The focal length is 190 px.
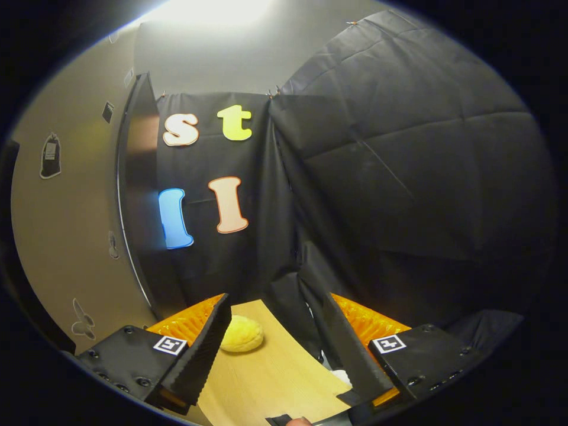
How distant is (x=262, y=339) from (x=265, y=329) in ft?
0.346

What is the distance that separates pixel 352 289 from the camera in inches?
29.25

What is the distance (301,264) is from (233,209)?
0.496m

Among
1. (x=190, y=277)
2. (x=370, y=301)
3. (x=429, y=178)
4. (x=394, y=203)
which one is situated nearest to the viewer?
(x=429, y=178)

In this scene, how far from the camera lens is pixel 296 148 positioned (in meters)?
0.821

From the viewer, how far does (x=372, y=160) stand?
0.482 meters

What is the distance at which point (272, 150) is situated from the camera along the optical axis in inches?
40.43

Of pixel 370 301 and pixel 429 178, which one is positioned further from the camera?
pixel 370 301

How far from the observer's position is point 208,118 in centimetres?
90.2

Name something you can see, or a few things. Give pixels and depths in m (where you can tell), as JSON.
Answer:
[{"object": "wooden table", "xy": [276, 373]}, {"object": "pale panel", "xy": [68, 237]}, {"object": "black cloth wall", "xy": [399, 165], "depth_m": 0.409}]

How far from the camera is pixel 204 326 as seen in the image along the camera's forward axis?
0.083 metres

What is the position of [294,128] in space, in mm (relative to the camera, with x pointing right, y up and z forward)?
(55, 453, 811)

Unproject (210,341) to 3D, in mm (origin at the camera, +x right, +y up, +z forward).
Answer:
(-41, -83, 77)

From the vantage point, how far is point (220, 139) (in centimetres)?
92.9

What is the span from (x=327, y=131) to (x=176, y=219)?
0.777 metres

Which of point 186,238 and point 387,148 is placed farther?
point 186,238

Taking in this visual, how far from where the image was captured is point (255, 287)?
0.981 m

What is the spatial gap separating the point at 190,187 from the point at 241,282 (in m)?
0.631
